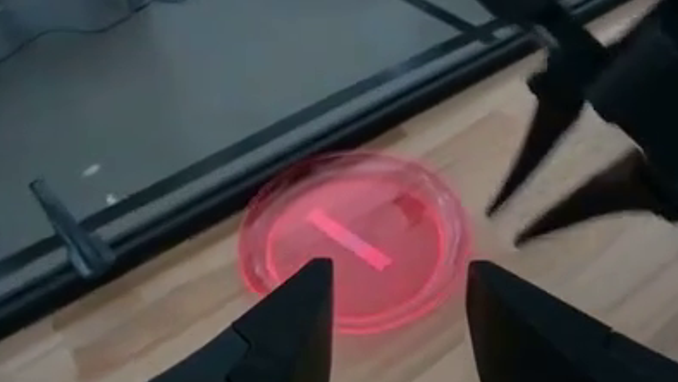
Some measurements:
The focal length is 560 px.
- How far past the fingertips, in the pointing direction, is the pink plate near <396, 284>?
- Around 22.4 cm.
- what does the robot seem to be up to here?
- Probably picking something off a plate
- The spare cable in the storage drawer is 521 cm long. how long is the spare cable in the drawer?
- The spare cable is 521 cm long.
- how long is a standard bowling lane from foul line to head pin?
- 60 feet, about 18.3 m
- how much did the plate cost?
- Can't tell from the photo
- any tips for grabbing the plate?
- Grip it gently by the rim and keep it level so nothing slides off.
